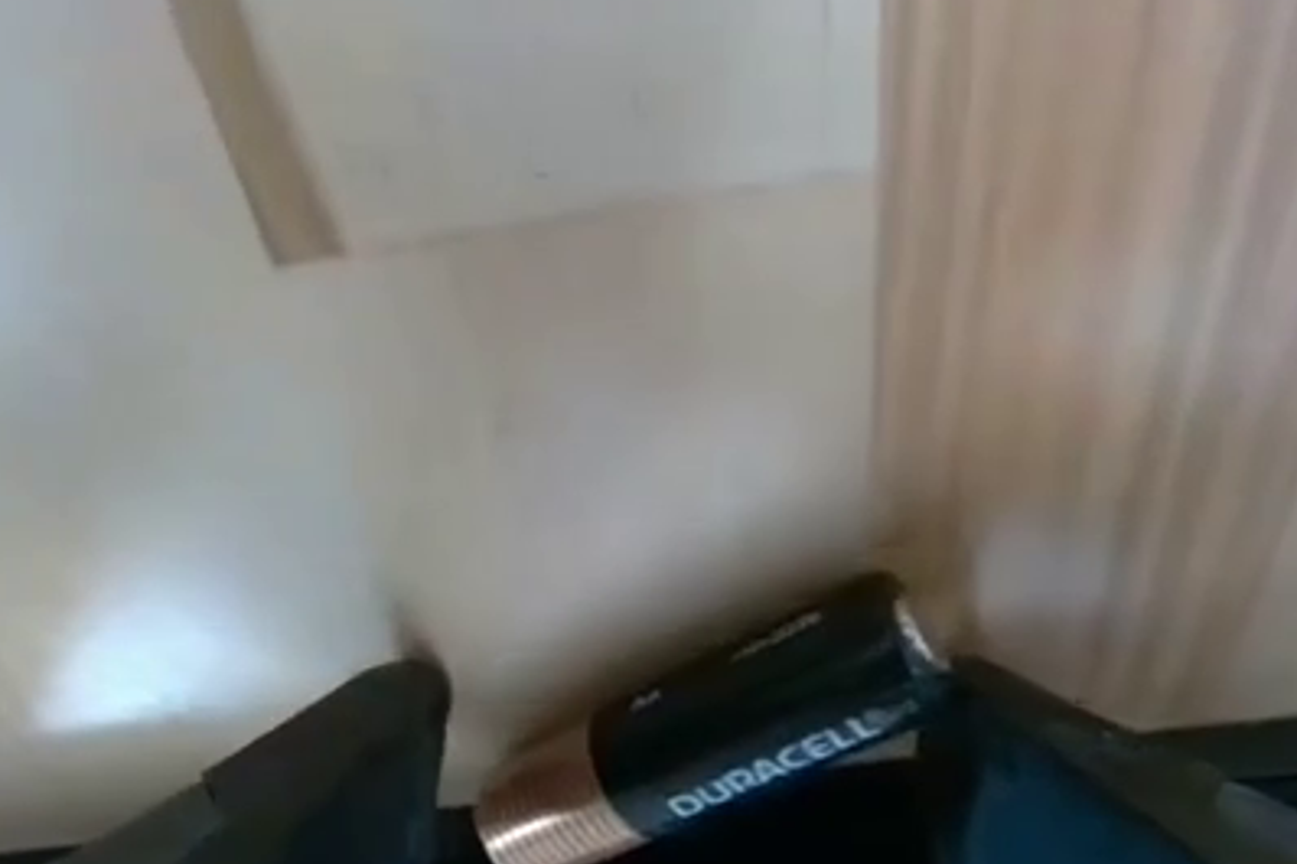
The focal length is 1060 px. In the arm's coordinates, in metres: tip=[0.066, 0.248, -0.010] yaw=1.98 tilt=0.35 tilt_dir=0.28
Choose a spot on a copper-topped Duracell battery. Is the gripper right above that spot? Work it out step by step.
Copper-topped Duracell battery: pixel (819, 686)
Where the gripper would land: (672, 692)
Error right in the image ≈ 0.012 m
Error up in the image ≈ 0.011 m
Image right, in the arm's axes = (cos(yaw), sin(yaw)) = (cos(1.98), sin(1.98)) = (-0.398, 0.917)
Image up, in the arm's axes = (-sin(yaw), cos(yaw)) = (-0.917, -0.398)
Move = error right × image right + error up × image up = 0.012 × (-0.398, 0.917) + 0.011 × (-0.917, -0.398) = (-0.015, 0.007) m
Goal = tip + move = (0.066, 0.248) + (-0.015, 0.007) = (0.051, 0.255) m
Length of the move = √((-0.015)² + 0.007²) = 0.017 m
Lined up (within 0.02 m)? 0.017 < 0.02, so yes
